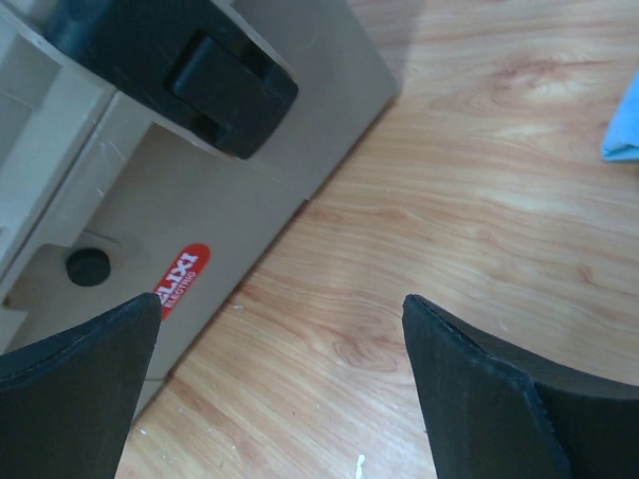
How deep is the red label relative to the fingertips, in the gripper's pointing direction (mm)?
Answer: 97
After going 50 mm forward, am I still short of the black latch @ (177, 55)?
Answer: Yes
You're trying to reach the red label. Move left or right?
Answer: left
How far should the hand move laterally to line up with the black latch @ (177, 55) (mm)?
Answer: left 43
